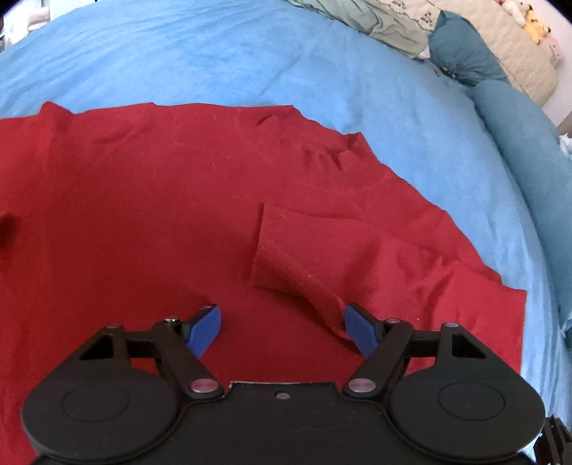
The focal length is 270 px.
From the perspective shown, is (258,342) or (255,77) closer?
(258,342)

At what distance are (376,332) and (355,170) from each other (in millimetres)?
180

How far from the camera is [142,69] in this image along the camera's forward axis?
22.6cm

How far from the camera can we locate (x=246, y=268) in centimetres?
16.5

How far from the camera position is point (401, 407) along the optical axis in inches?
1.96

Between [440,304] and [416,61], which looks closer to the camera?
[440,304]

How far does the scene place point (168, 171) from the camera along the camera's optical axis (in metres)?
0.175

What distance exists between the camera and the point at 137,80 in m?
0.215

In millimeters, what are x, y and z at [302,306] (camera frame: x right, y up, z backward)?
(12, -36, -165)

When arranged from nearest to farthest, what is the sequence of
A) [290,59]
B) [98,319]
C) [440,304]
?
[98,319], [440,304], [290,59]

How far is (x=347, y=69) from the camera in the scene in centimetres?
38.6

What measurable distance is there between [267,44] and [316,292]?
0.406 m

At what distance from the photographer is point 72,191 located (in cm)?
14.3

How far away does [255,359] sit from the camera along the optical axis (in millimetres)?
143

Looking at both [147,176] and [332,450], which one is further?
[147,176]

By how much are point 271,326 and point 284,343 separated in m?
0.013

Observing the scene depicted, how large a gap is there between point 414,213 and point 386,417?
231mm

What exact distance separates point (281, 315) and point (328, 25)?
768mm

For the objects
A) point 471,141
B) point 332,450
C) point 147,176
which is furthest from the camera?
point 471,141

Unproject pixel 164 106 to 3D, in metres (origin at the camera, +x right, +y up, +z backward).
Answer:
(-0.111, 0.133, -0.205)

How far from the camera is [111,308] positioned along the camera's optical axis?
0.127 m

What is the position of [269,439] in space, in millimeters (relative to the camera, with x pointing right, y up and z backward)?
(-3, -38, -44)

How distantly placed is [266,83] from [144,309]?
11.05 inches
